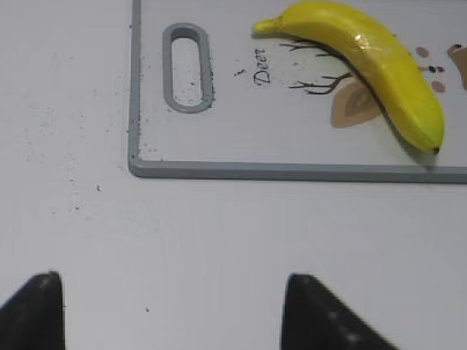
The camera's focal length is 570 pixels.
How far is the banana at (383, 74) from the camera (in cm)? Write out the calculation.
True size ≈ 16.0 cm
Edges: (289, 8), (443, 117)
Size in the image = √((443 - 289)² + (117 - 8)²) = 189 px
Distance = focal length × true size / size in the image = 570 × 16.0 / 189 = 48.3 cm
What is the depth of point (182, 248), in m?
0.375
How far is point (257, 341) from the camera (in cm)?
33.6
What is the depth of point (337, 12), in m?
0.482
